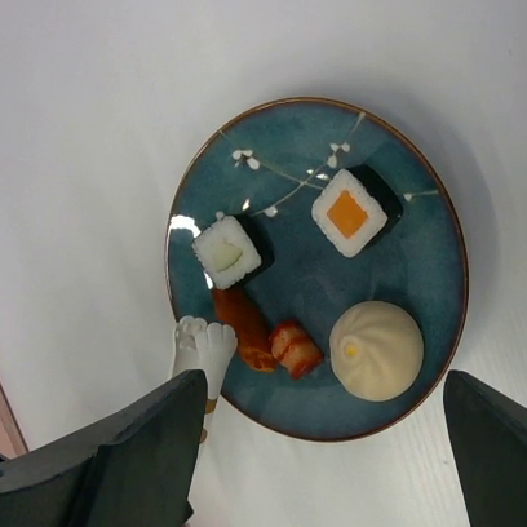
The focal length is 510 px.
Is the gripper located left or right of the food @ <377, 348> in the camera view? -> Left
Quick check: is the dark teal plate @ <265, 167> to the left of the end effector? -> Yes
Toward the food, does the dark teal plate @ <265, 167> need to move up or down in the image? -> Down
